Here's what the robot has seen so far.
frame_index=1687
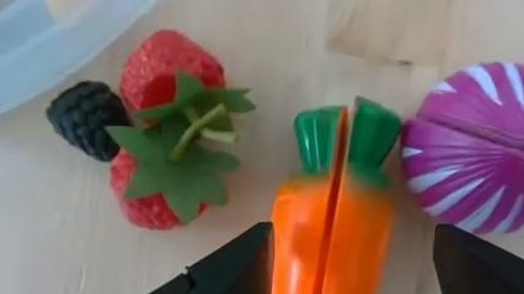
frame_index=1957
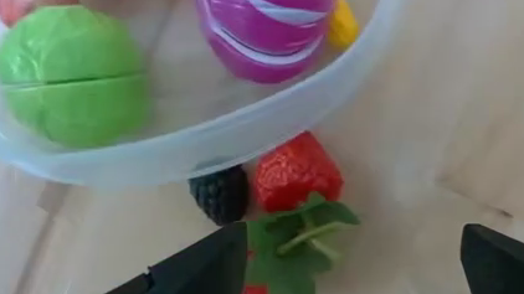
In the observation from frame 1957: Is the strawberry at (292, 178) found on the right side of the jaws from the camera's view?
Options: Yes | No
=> No
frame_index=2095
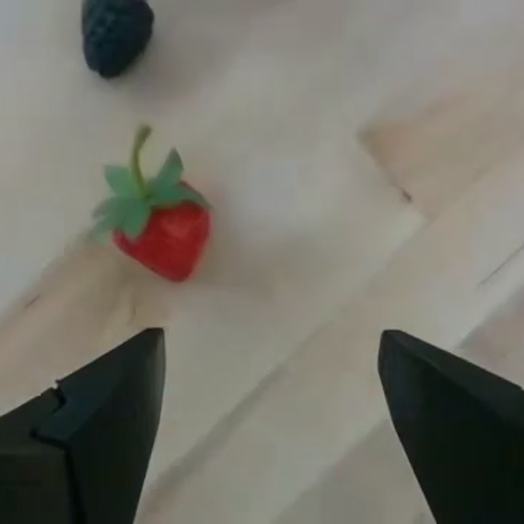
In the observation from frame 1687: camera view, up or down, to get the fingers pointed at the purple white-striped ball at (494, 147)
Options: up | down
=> up
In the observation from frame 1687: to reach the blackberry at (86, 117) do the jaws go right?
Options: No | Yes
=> No
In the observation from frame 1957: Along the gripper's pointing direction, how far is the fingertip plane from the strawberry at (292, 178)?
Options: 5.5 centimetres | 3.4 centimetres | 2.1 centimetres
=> 3.4 centimetres
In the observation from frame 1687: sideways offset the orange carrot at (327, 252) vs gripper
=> 0.8 centimetres to the left
